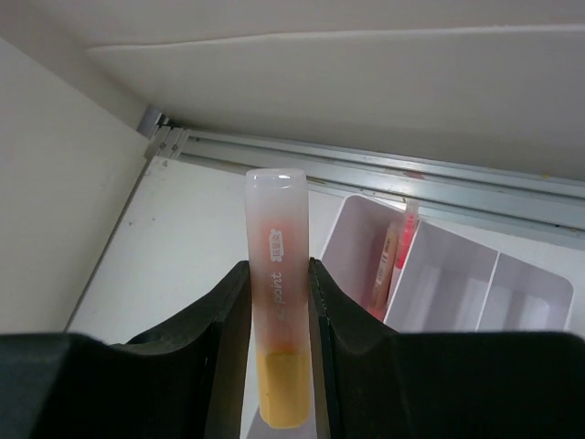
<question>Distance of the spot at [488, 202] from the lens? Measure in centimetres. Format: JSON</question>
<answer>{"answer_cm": 35.2}</answer>
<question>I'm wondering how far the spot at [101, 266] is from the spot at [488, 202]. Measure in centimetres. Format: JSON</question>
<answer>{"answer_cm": 50.8}</answer>
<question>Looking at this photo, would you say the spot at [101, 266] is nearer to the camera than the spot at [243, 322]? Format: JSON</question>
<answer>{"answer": false}</answer>
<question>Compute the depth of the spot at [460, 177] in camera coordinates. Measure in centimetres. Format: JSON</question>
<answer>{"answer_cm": 37.4}</answer>
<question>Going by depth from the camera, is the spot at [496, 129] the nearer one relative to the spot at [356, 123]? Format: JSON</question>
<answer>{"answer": true}</answer>
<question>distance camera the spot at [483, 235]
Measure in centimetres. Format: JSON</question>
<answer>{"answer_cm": 32.7}</answer>
